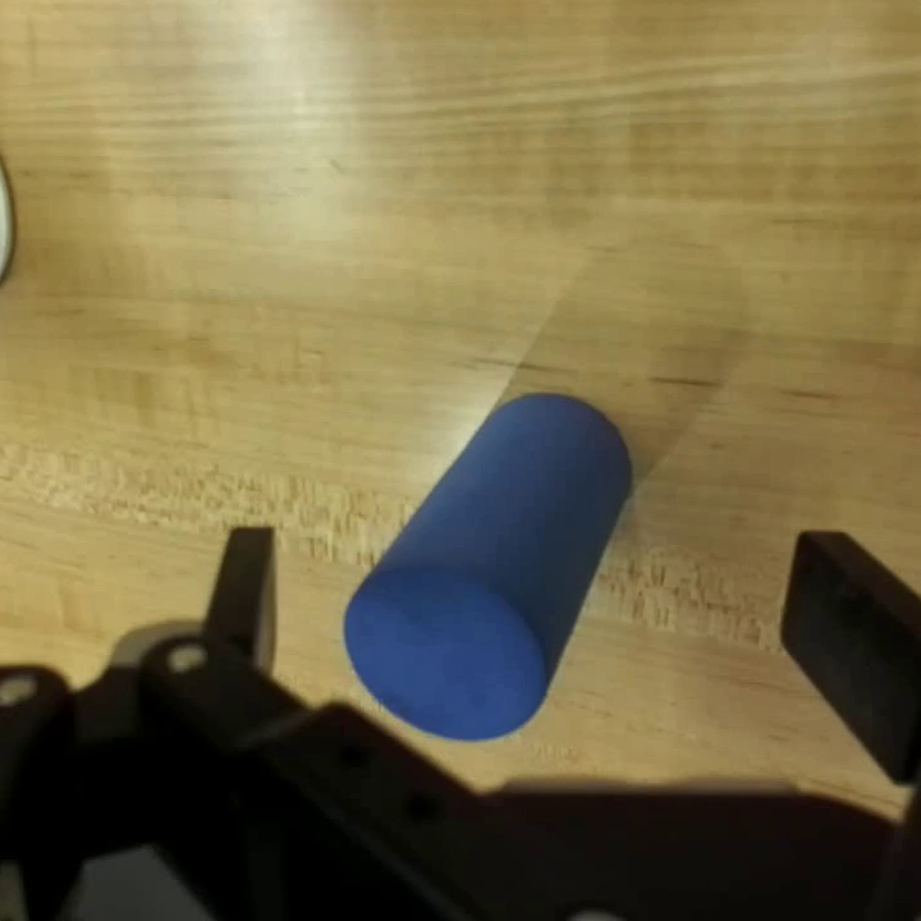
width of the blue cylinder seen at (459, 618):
3.4 centimetres
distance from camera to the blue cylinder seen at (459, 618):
15.4 centimetres
